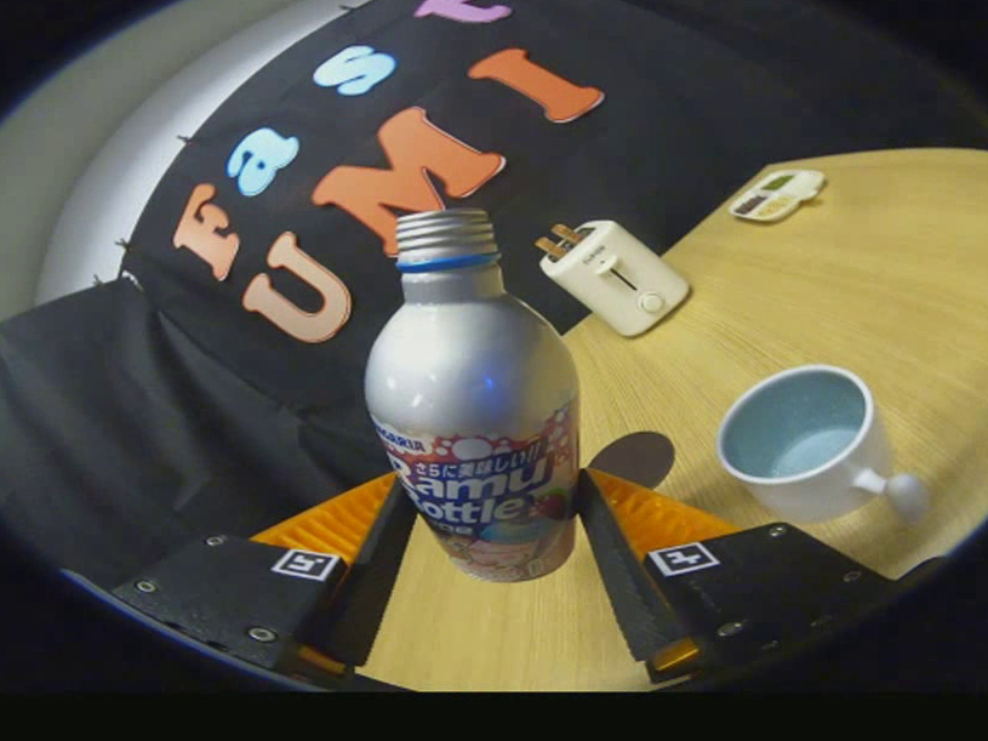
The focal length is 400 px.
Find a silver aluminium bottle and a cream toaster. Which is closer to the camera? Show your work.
Silver aluminium bottle: pixel (474, 394), depth: about 10.0 cm
Cream toaster: pixel (615, 277), depth: about 50.3 cm
Depths: 10.0 < 50.3
Closer to the camera: silver aluminium bottle
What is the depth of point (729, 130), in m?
0.670
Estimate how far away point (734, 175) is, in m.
0.712
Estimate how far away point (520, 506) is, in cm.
11.5
